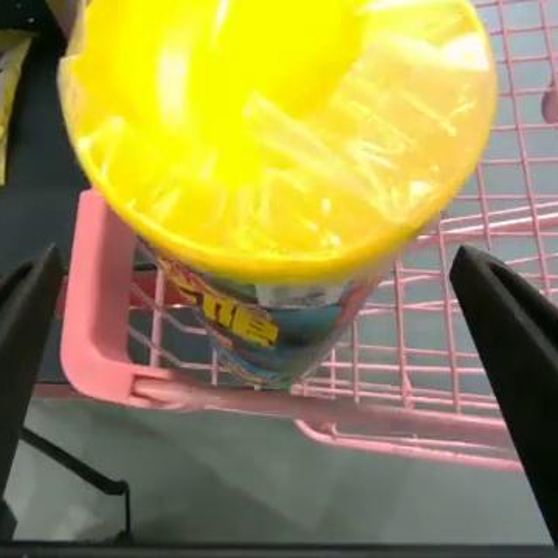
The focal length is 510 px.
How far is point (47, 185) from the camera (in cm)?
48.2
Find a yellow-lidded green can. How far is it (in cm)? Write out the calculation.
Pixel: (279, 155)
Edges: (101, 192), (454, 192)
Size in pixels = 454 - 101 = 353 px
True size ≈ 5.0 cm
Distance = focal length × true size / size in pixels = 510 × 5.0 / 353 = 7.2 cm
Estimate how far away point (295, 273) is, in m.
0.073
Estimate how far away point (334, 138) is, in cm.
7.2
